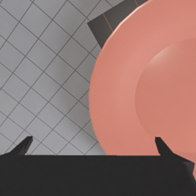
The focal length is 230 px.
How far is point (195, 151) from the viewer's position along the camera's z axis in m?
0.295

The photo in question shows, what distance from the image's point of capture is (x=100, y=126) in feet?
0.926

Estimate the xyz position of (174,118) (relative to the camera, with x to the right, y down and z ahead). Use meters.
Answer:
(0.098, 0.026, 0.284)

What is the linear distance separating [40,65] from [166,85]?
0.519 feet

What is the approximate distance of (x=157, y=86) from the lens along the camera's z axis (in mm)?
274

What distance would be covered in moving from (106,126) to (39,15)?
0.154 metres

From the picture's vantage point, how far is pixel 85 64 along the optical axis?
282 mm

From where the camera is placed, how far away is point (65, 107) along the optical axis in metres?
0.304

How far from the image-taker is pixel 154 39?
0.252 m

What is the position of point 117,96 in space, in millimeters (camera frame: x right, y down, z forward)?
(24, -1, 278)

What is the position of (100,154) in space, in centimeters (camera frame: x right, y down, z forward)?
(0.3, 7.9, 32.1)

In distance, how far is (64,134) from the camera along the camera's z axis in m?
0.318

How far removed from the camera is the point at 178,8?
0.759 ft

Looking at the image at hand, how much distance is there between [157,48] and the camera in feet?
0.847

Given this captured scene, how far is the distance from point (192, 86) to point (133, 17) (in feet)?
0.362
